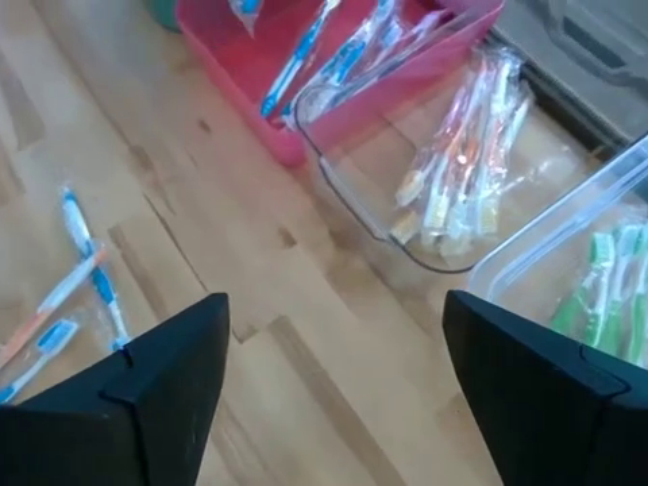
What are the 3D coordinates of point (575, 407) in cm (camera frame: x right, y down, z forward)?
(3.7, 2.4, 6.7)

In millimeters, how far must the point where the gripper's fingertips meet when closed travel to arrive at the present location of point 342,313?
252

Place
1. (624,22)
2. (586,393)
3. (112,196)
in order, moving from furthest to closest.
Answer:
(112,196)
(624,22)
(586,393)

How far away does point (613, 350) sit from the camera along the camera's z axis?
32.2 centimetres

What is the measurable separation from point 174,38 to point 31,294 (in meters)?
0.30

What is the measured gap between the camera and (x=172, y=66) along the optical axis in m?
0.45

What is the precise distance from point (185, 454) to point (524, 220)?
37.4cm

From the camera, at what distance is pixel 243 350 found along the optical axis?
0.35m

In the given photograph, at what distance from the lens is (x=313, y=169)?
1.335ft

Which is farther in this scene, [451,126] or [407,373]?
[451,126]

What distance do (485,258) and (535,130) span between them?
258 millimetres

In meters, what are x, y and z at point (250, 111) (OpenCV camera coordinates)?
(-0.063, -0.111, 0.370)

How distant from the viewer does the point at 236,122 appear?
42.6 centimetres

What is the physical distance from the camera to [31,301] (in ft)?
1.18

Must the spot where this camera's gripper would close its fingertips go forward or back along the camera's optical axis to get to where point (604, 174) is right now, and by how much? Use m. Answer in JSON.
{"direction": "forward", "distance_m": 0.129}

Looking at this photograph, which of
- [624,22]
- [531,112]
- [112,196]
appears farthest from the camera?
[531,112]

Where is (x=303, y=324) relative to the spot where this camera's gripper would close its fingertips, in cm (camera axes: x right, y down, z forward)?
(-2.3, 4.8, 24.5)

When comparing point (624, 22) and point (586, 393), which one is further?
point (624, 22)

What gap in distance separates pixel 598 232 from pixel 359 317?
215mm

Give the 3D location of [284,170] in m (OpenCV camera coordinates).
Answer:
(-0.037, -0.067, 0.406)

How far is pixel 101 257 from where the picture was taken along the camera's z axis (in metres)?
0.37

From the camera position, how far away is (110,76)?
1.466 feet

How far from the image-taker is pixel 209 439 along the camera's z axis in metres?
0.32

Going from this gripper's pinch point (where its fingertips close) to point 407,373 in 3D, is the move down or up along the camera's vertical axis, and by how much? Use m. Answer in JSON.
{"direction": "down", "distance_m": 0.082}

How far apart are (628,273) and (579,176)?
0.10 meters

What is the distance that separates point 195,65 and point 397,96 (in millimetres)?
213

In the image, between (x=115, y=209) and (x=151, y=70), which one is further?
(x=151, y=70)
